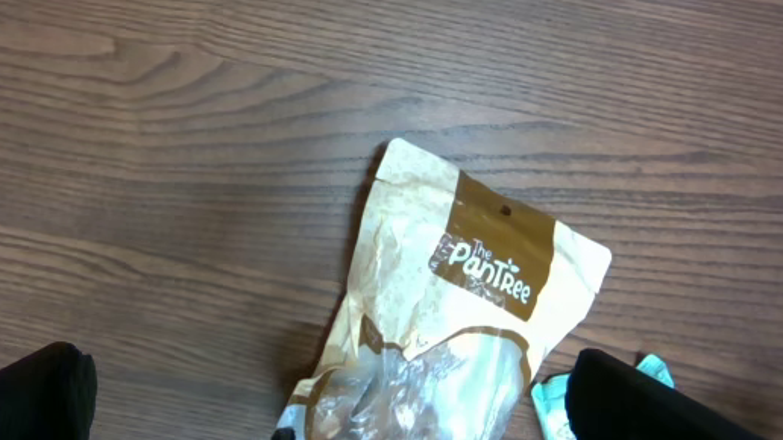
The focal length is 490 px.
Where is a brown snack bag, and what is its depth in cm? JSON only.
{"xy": [477, 278], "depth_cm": 25.9}
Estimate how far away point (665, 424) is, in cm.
6.9
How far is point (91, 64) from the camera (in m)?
0.295
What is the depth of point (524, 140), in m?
0.295
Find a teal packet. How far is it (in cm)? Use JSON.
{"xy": [548, 393], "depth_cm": 29.4}
